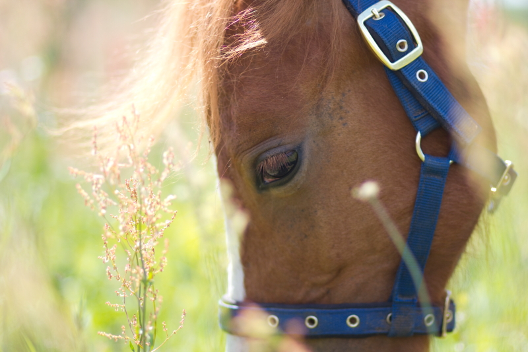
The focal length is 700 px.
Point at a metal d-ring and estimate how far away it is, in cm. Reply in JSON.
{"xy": [420, 148], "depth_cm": 64.0}
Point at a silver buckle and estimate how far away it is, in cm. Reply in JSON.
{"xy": [503, 179], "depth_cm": 66.1}
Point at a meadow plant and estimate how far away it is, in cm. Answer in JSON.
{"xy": [132, 229], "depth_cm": 59.5}
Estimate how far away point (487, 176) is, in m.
0.650
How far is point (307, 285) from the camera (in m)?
0.667
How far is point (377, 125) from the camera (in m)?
0.637
